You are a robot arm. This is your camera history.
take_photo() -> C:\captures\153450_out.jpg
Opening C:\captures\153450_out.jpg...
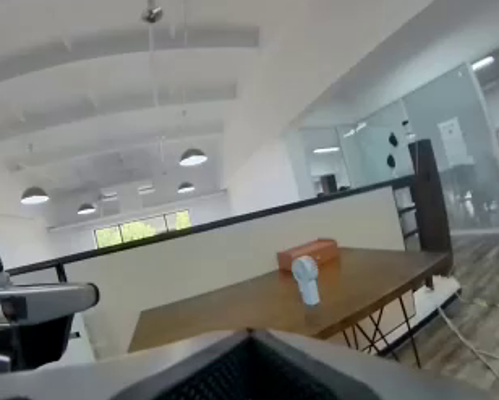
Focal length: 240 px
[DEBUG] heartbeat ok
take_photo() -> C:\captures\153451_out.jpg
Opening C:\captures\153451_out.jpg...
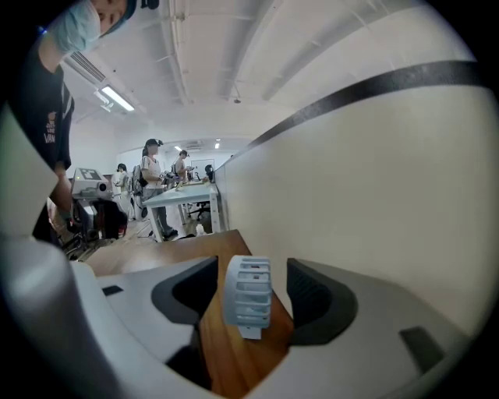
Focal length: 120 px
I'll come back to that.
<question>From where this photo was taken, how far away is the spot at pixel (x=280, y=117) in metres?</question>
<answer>3.9 meters</answer>
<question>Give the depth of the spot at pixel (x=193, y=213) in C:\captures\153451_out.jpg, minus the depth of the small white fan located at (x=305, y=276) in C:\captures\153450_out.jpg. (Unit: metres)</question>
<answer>2.2 meters</answer>
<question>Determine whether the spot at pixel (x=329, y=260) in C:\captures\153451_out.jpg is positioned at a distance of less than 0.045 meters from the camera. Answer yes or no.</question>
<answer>No</answer>
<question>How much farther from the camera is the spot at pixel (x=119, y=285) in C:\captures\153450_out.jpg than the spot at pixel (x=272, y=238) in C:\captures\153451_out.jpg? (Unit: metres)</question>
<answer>0.7 meters</answer>
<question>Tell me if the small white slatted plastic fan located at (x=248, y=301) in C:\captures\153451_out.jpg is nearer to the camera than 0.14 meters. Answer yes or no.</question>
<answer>Yes</answer>
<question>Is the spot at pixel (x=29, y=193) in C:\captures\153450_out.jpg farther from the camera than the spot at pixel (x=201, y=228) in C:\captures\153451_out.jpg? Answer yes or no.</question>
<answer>Yes</answer>
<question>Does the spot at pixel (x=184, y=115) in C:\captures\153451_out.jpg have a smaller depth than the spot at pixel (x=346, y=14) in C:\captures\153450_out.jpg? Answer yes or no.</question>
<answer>No</answer>
